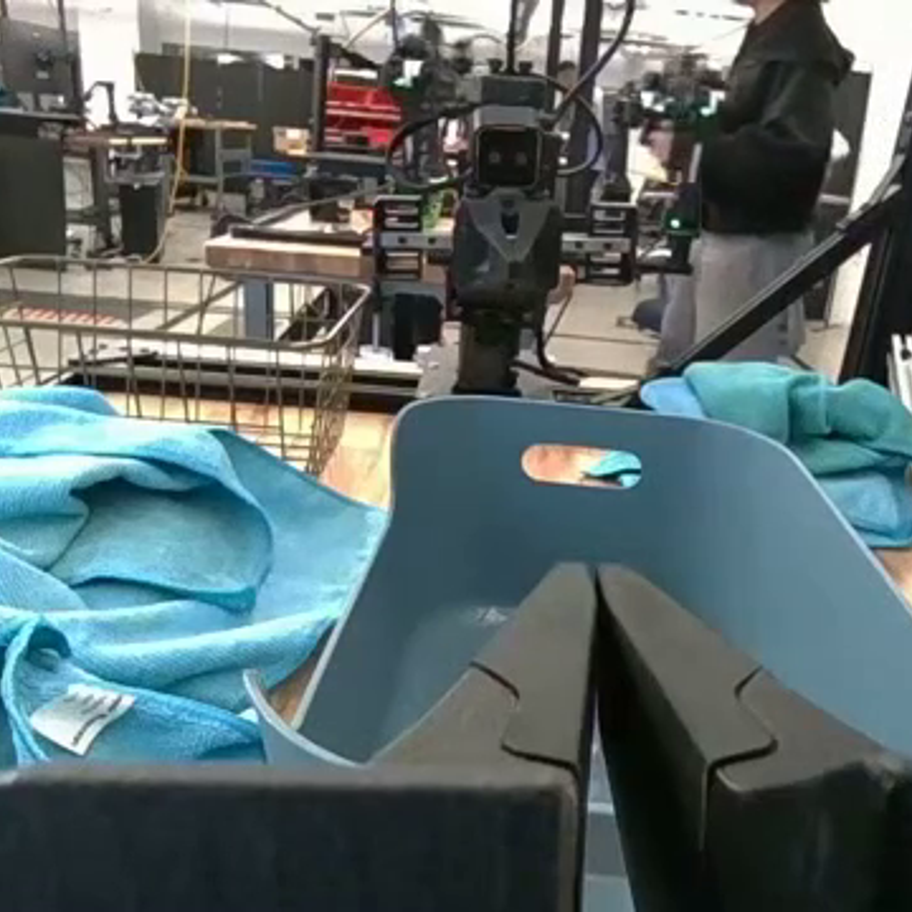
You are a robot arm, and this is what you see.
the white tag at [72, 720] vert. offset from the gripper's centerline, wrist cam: down 12.0 centimetres
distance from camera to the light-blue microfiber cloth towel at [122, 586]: 39.3 centimetres
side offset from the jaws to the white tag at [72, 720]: left 16.3 centimetres
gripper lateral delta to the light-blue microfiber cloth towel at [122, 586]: left 20.4 centimetres
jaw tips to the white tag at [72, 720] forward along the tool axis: 13.1 centimetres
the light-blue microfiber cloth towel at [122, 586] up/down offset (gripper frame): down 13.5 centimetres
